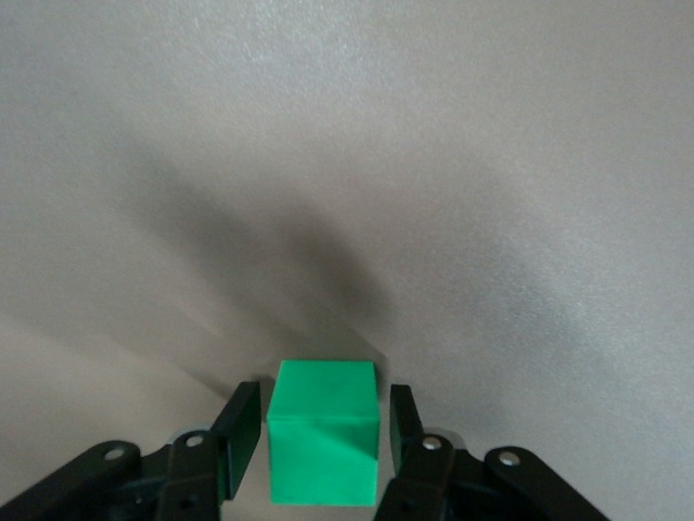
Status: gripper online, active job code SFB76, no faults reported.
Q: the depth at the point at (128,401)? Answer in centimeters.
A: 15.8
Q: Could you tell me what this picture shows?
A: A bright green cube sits on a plain greyish surface between the two black fingers of a gripper, with soft shadows cast across the surface.
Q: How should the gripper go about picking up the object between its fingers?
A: Close both fingers evenly on opposite sides of the green cube, then lift it gently straight up.
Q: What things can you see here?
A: I can see a green cube, two black gripper fingers with metal screws or pins, and a plain greyish surface.
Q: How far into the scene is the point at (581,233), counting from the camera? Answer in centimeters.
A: 14.2
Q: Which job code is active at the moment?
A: The active job code is SFB76.
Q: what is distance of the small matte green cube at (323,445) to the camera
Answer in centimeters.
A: 12.0
